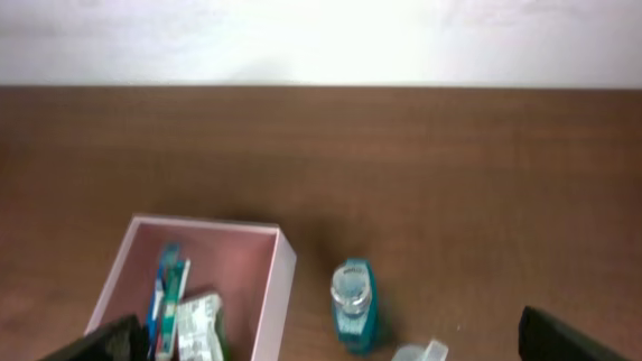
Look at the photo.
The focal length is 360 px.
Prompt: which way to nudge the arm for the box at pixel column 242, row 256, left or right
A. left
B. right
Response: A. left

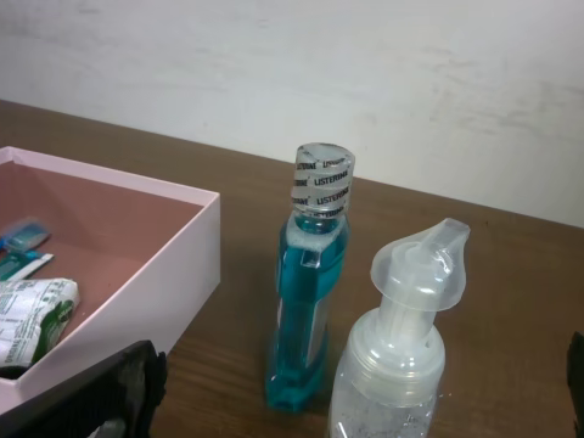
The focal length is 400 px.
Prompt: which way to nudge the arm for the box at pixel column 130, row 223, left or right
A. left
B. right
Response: A. left

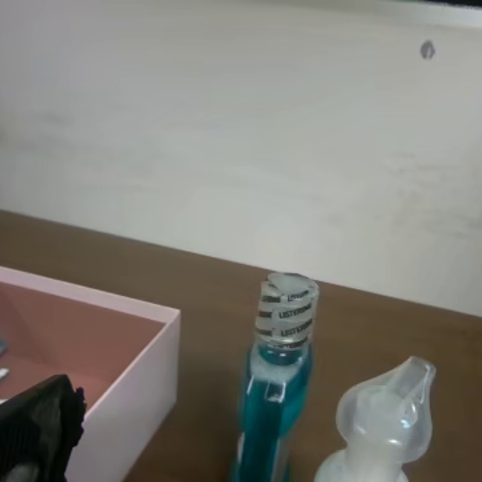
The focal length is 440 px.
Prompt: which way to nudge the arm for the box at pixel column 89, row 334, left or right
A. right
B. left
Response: B. left

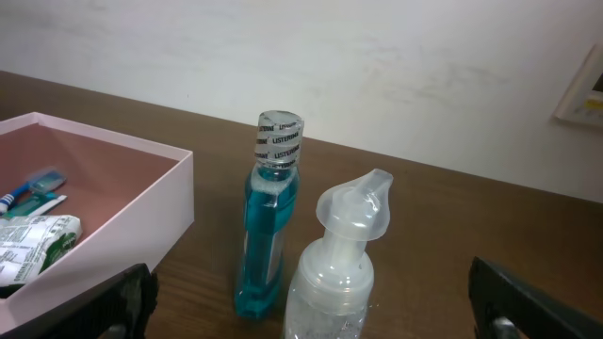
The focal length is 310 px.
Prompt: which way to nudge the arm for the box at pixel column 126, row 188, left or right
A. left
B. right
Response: A. left

